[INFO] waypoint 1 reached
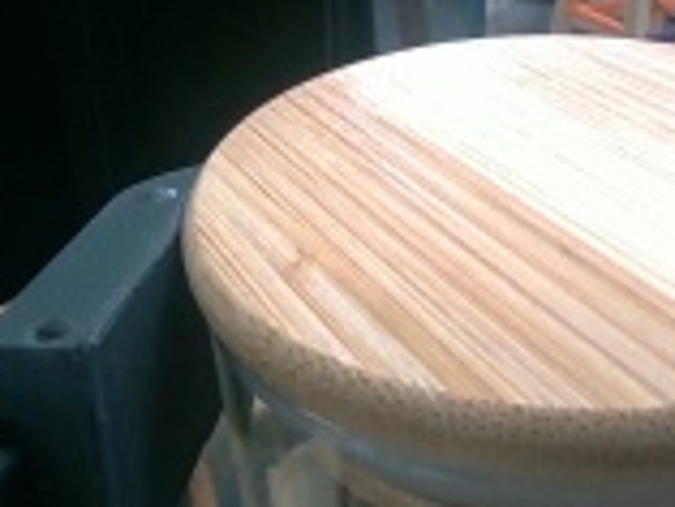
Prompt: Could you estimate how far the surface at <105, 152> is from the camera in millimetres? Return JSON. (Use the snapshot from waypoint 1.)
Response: {"estimate_mm": 1421}

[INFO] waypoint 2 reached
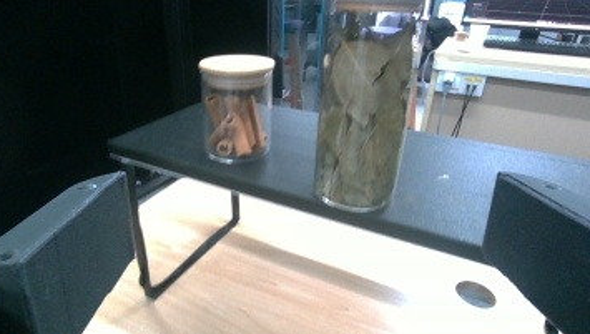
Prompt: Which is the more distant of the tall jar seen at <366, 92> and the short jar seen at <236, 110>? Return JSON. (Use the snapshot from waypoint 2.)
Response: {"estimate": "short jar"}

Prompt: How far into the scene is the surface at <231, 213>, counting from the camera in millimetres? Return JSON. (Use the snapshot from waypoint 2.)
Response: {"estimate_mm": 601}

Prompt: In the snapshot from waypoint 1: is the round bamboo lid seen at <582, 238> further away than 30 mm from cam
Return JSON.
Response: {"estimate": true}

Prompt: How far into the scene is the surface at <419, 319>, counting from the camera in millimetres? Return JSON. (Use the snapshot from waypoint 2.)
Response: {"estimate_mm": 426}

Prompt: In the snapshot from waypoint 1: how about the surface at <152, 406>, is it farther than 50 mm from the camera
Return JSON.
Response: {"estimate": true}

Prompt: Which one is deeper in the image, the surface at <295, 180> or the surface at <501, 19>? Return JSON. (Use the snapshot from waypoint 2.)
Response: {"estimate": "surface at <501, 19>"}

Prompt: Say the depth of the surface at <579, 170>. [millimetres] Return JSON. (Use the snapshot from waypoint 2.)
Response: {"estimate_mm": 345}

